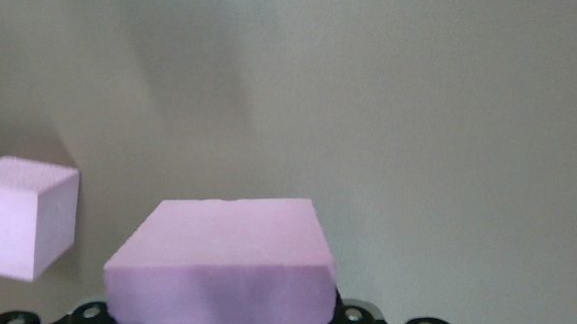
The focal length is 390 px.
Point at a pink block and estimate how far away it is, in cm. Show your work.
Pixel: (220, 287)
Opposite edges: (107, 288), (335, 288)
Size in pixels = 335 - 107 = 228 px
Real size ≈ 6.5 cm
Depth = focal length * real size / size in pixels = 390 * 6.5 / 228 = 11.1 cm
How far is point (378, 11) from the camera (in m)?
0.283
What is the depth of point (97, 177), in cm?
30.9
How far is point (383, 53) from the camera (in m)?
0.289
